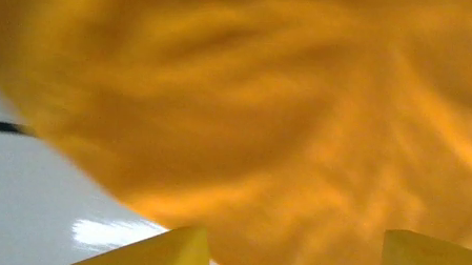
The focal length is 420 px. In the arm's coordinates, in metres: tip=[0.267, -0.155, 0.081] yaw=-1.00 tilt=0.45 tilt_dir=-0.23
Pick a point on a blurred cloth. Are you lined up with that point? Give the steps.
Blurred cloth: at (302, 84)
Going straight down, the gripper lands at: (235, 162)
Error right in the picture ~ 0.025 m
Error up in the picture ~ 0.029 m
Picture right, in the arm's axes = (cos(yaw), sin(yaw)) = (cos(-1.00), sin(-1.00)) = (0.540, -0.841)
Picture up, in the arm's axes = (-sin(yaw), cos(yaw)) = (0.841, 0.540)
Move = error right * picture right + error up * picture up = 0.025 * (0.540, -0.841) + 0.029 * (0.841, 0.540) = (0.038, -0.005) m
Target = tip + move = (0.267, -0.155) + (0.038, -0.005) = (0.305, -0.160) m
Length of the move = sqrt(0.038**2 + (-0.005)**2) = 0.038 m
Lined up (within 0.02 m)? 0.038 >= 0.02, so no
